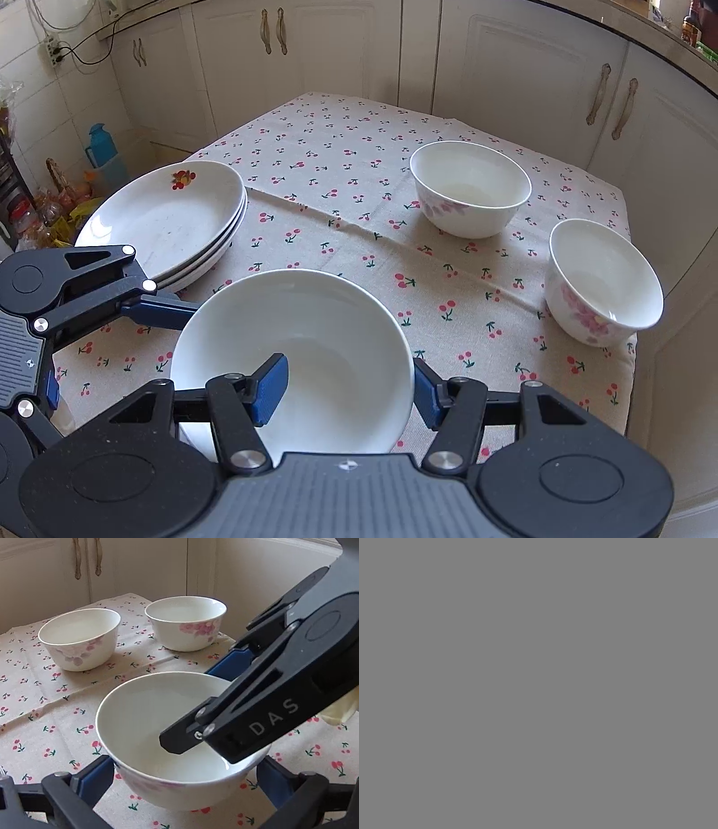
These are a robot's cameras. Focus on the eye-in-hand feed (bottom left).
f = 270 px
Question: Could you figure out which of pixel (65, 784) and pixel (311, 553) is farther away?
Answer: pixel (311, 553)

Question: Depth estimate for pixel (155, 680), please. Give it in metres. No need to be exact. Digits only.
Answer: 0.20

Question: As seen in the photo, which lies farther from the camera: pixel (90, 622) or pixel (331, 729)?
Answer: pixel (90, 622)

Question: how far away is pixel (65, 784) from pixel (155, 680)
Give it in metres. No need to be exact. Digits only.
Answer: 0.12

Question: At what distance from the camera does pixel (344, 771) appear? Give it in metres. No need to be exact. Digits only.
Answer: 0.20

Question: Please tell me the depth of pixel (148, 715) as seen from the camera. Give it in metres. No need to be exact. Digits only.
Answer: 0.20

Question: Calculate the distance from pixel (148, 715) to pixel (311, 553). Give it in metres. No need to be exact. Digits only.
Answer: 0.62

